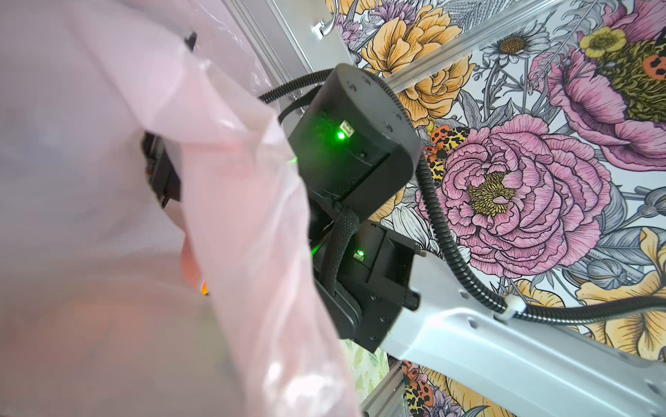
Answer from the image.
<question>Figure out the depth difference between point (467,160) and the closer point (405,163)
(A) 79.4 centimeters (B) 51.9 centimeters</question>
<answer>B</answer>
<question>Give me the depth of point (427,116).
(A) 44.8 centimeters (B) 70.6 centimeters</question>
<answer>B</answer>
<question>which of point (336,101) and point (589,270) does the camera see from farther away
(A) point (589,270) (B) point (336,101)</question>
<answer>A</answer>
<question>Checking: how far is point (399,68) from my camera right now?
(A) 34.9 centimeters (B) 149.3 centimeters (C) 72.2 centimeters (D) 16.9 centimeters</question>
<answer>C</answer>
